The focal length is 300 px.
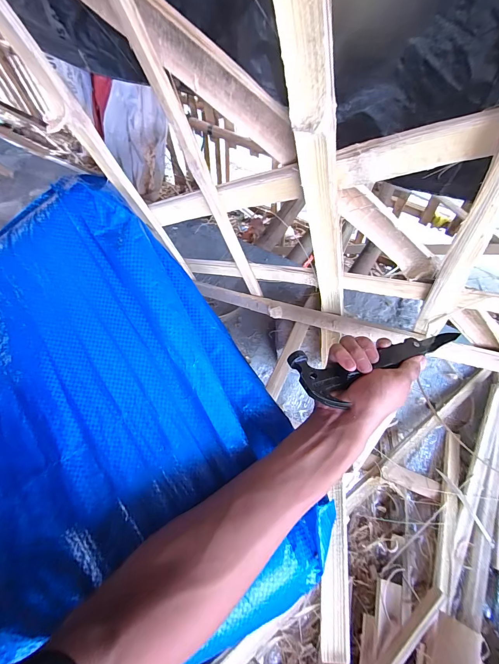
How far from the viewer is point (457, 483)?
1.461ft

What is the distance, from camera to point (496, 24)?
1.637 feet

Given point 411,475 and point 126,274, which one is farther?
point 411,475

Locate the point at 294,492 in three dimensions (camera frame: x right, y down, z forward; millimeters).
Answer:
(39, 139, 262)

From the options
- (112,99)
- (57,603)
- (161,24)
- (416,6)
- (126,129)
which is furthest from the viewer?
(126,129)

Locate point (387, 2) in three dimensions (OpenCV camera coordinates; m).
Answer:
(0.261, -0.625, 0.575)

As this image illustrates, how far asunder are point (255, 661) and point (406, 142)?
53.4 centimetres

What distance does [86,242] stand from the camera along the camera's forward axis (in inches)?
13.32

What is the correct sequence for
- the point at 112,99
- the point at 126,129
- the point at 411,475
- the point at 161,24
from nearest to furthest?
the point at 161,24 < the point at 411,475 < the point at 112,99 < the point at 126,129

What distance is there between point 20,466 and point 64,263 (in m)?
0.216

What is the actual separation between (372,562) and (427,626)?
0.256 ft

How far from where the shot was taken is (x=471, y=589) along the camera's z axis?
37.9 centimetres

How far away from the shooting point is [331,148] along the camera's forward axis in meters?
0.223

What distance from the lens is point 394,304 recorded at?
18.64 inches

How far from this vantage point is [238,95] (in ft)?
0.779

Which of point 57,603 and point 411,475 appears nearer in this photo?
point 57,603

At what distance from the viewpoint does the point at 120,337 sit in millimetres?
329

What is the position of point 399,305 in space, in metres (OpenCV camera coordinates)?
(0.235, -0.041, 0.474)

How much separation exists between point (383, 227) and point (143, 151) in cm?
128.5

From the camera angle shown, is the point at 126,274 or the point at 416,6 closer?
the point at 126,274

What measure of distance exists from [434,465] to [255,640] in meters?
0.342

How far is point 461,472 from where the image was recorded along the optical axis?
47.0 centimetres
